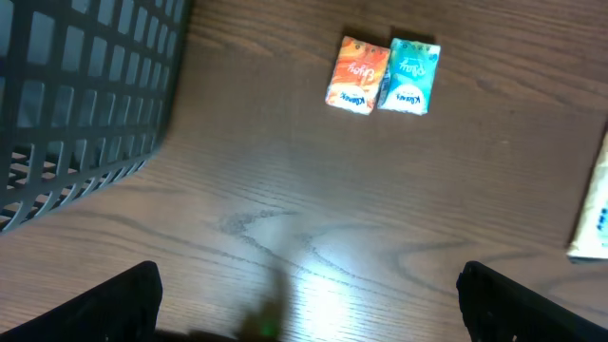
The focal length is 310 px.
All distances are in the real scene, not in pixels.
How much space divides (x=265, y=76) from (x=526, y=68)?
303mm

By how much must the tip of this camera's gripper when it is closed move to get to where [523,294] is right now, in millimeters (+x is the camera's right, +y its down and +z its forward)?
(52, -5, -24)

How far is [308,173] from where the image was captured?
38.0cm

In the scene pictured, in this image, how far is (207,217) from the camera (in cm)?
39.4

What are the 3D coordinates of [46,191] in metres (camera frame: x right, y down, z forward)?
(-0.164, 0.012, 0.191)

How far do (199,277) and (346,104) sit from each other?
0.953 feet

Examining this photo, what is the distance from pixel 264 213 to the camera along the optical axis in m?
0.39

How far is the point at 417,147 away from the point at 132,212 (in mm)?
370

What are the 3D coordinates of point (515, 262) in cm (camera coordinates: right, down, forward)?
(26.0, 11.4, 38.1)

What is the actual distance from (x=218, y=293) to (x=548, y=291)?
421 mm

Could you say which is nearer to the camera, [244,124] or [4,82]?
[4,82]

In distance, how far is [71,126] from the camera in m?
0.20

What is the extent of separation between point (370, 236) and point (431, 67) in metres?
0.21

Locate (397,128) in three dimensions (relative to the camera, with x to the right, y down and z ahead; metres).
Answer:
(0.108, -0.051, 0.368)

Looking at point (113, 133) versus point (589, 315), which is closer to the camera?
point (113, 133)

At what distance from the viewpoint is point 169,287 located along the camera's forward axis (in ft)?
1.34

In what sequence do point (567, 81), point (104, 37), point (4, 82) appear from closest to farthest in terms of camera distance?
1. point (4, 82)
2. point (104, 37)
3. point (567, 81)

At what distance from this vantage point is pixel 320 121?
371 millimetres

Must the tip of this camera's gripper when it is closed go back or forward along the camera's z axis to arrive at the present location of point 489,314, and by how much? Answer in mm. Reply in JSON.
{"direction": "back", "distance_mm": 20}

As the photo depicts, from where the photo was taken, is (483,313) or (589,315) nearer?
(483,313)

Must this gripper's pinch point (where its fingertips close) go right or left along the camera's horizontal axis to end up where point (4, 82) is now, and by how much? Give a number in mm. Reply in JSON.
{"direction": "left", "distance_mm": 138}

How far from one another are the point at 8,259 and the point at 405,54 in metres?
0.57

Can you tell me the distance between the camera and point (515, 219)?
0.37 meters

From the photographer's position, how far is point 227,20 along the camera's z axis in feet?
1.19

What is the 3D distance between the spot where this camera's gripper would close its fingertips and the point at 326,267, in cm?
31.3

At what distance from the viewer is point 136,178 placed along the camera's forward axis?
39.3 centimetres

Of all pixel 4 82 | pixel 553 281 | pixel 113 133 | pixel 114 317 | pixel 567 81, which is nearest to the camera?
pixel 114 317
